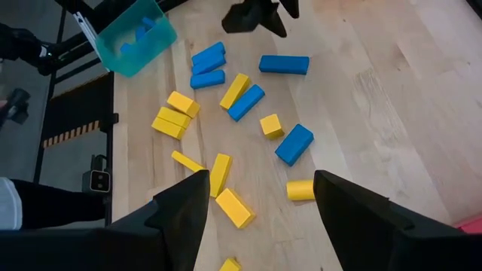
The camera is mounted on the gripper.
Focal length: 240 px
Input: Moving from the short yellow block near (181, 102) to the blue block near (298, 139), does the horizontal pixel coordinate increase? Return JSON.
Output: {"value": "yes"}
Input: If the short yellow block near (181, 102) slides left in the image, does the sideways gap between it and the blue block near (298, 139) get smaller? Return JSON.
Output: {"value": "no"}
